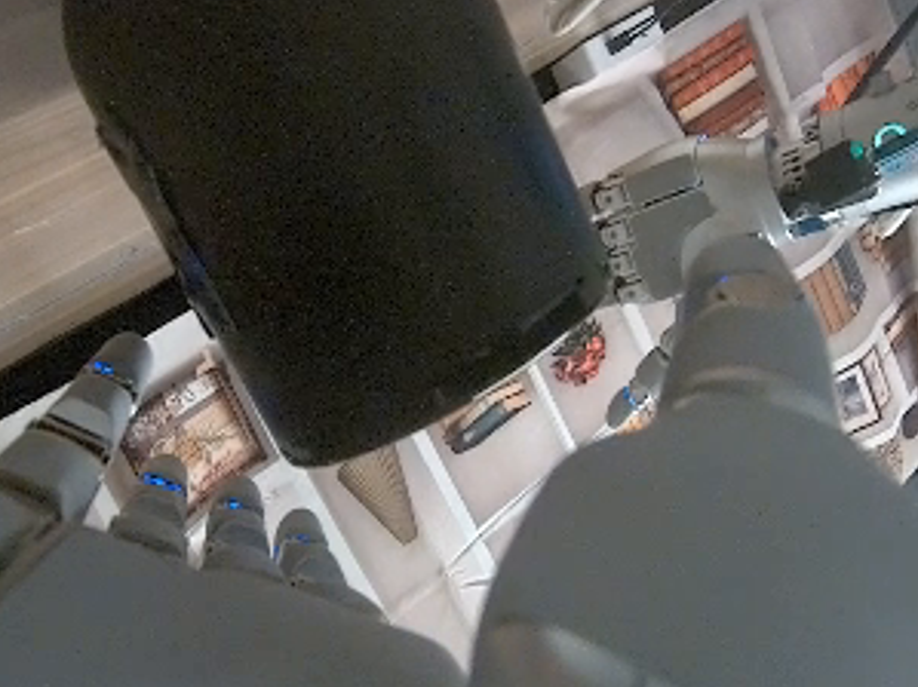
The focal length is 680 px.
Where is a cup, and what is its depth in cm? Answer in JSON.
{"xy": [314, 118], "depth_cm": 12.6}
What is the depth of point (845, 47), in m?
1.110
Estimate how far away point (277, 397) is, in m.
0.150
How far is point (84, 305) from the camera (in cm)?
58.7
